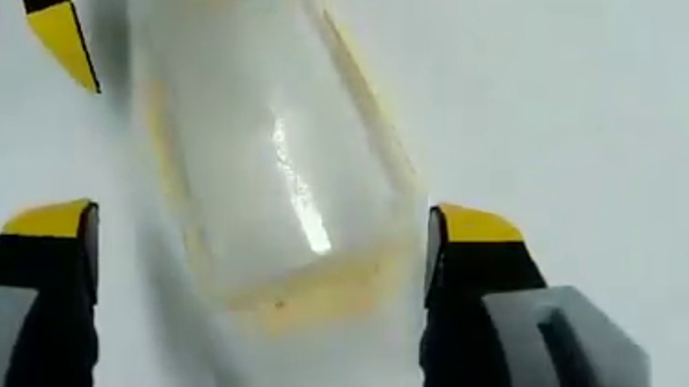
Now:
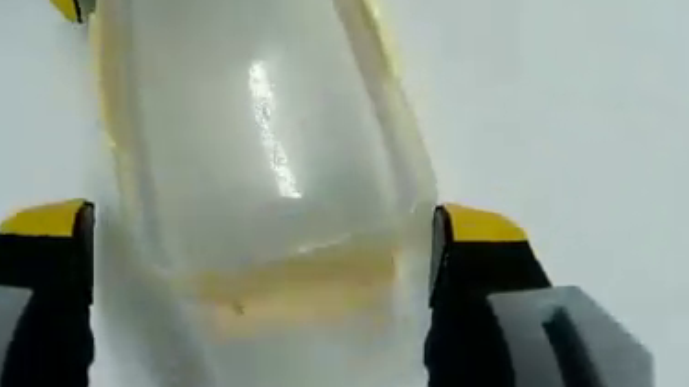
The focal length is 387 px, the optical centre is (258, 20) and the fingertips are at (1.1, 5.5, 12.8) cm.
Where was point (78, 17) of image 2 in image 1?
[97, 88]
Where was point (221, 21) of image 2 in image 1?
[241, 90]
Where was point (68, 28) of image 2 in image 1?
[95, 99]
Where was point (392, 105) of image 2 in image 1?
[386, 145]
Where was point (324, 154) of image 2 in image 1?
[333, 188]
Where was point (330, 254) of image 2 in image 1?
[344, 265]
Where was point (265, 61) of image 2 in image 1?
[279, 120]
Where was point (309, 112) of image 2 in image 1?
[317, 157]
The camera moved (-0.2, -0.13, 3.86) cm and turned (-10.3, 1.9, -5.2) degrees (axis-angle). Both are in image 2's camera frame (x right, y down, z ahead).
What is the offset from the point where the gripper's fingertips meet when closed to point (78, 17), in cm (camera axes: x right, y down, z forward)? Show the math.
Match in image 1: (97, 88)
Lens distortion: too large to triangulate
Estimated depth ≈ 14.7 cm
Right of the camera ≈ -7.4 cm
Down from the camera ≈ -0.1 cm
From the fingertips = (right, down, depth) - fingertips = (-7.4, -0.1, 14.7) - (1.1, 5.5, 12.8) = (-8.5, -5.6, 1.9) cm
Between the fingers? no
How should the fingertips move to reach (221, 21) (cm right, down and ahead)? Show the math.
Match in image 1: (241, 90)
Lens distortion: small
Without the rotation = (241, 90) rotated by (10.3, -1.9, 5.2) degrees = (225, 17)
Disparity in x = 225 - 221 = 4 px, too small to triangulate
Estimated depth ≈ 16.3 cm
Right of the camera = (x - centre x) * depth / focal length = (221 - 258) * 16.3 / 387 = -1.6 cm
Down from the camera = (y - centre y) * depth / focal length = (21 - 20) * 16.3 / 387 = 0.0 cm
From the fingertips = (right, down, depth) - fingertips = (-1.6, 0.0, 16.3) - (1.1, 5.5, 12.8) = (-2.7, -5.5, 3.5) cm
Between the fingers? no
